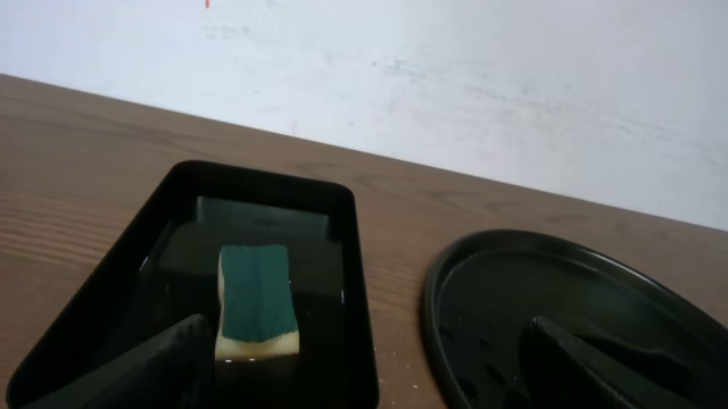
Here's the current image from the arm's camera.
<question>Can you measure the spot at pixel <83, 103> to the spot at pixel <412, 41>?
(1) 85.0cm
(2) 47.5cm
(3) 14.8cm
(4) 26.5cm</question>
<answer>2</answer>
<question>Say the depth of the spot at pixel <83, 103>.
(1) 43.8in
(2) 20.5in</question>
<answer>2</answer>
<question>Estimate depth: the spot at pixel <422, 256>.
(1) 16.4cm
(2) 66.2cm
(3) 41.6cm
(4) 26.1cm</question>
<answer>3</answer>
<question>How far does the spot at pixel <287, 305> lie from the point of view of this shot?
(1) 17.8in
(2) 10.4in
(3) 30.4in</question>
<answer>2</answer>
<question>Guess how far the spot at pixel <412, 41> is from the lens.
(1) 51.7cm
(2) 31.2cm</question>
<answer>1</answer>
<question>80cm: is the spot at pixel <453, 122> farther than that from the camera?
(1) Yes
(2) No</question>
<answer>2</answer>
